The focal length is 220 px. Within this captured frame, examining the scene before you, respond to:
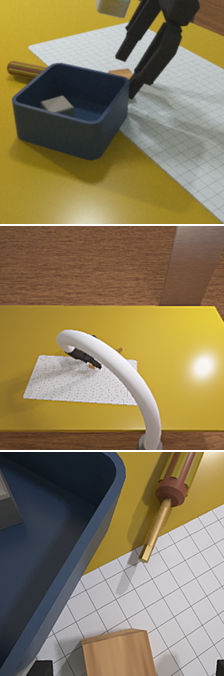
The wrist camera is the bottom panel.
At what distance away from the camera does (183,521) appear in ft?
0.527

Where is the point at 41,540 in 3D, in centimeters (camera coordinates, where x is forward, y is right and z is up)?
(13.6, -4.4, 1.4)

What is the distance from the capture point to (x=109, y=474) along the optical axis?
0.356ft

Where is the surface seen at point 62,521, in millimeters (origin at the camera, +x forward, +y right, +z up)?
(141, -31, 27)

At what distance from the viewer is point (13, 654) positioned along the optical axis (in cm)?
7.5

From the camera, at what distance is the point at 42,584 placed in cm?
13.0

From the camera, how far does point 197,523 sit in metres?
0.159

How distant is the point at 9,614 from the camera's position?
123mm

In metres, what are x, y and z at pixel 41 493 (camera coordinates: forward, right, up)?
(0.143, -0.046, 0.046)

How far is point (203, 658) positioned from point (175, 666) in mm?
19

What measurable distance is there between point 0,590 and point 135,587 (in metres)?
0.079

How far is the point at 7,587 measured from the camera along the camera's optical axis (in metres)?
0.126

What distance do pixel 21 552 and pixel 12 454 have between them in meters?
0.063

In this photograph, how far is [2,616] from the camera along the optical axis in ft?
0.401

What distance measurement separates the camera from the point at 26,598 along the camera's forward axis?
4.97 inches

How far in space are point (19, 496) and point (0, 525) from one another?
0.083ft

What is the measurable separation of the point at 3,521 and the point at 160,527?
3.65 inches
